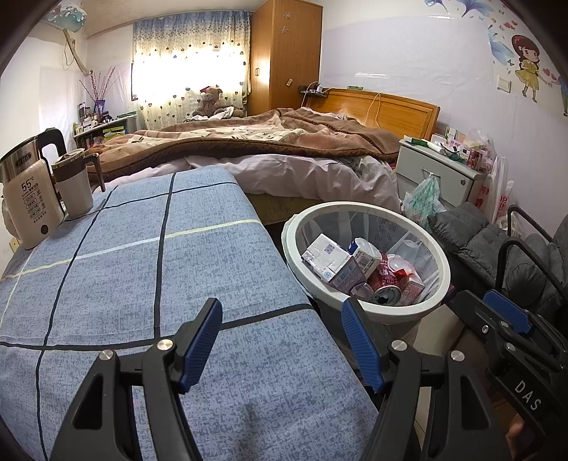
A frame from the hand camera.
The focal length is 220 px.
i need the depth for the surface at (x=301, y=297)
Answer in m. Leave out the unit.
0.211
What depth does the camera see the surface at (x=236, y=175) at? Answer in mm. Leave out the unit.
650
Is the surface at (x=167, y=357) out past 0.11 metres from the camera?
No
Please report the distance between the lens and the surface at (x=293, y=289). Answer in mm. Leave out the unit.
218
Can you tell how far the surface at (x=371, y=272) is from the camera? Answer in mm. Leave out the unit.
271
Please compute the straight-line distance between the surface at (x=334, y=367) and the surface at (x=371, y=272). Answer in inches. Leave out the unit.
6.1
